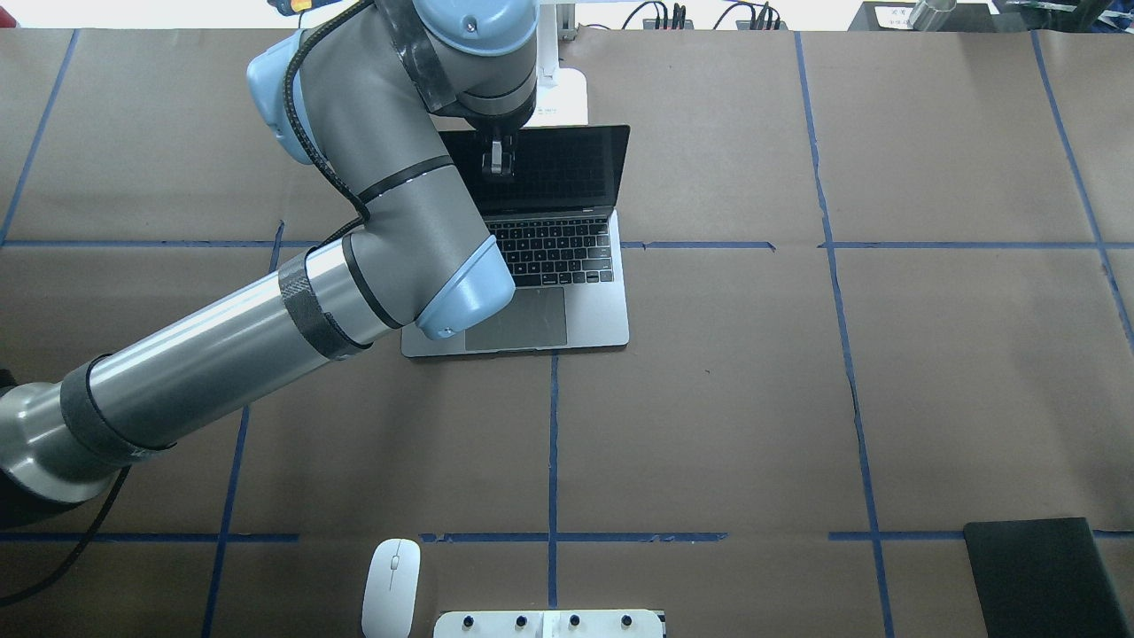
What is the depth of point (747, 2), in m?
1.161
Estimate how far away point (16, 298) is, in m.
0.858
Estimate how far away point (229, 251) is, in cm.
89.1
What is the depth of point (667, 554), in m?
0.753
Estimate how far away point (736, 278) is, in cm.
88.4
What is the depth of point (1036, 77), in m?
1.021
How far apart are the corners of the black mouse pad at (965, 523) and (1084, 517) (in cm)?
14.3
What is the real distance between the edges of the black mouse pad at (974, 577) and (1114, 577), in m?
0.159
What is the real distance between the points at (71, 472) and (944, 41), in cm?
127.6
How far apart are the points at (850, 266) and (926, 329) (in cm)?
13.2
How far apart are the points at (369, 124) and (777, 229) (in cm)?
67.5
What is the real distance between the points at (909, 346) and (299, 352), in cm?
77.9
